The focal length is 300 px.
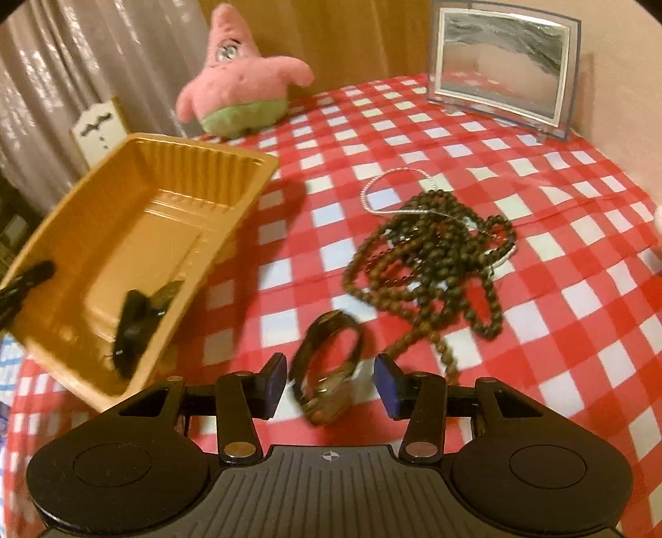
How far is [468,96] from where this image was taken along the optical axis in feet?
1.121

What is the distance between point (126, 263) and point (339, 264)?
0.739ft

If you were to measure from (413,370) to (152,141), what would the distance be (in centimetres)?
35.5

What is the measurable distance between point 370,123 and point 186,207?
269mm

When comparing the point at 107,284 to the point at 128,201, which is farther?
the point at 128,201

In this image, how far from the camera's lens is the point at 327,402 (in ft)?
0.543

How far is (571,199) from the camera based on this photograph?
0.730 feet

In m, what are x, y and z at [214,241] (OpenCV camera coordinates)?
(-0.089, -0.034, 0.223)

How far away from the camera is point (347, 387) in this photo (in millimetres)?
173

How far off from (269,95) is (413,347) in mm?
429

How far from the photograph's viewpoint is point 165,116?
46.36 inches

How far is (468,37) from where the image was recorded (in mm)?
285

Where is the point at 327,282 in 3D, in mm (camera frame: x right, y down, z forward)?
(-3, -2, 234)

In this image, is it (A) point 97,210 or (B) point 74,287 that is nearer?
(B) point 74,287

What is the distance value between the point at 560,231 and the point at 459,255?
0.111m

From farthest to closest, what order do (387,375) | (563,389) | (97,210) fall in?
(97,210), (563,389), (387,375)

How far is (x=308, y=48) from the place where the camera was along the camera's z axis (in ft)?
1.466

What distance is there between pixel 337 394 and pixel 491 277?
5.23 inches

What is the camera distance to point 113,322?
240 millimetres

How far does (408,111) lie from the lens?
1.301 feet

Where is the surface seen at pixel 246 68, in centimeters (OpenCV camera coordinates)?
(-12.9, -33.3, 37.7)

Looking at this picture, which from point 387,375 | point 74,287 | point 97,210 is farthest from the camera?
point 97,210

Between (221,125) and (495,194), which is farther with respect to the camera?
(221,125)
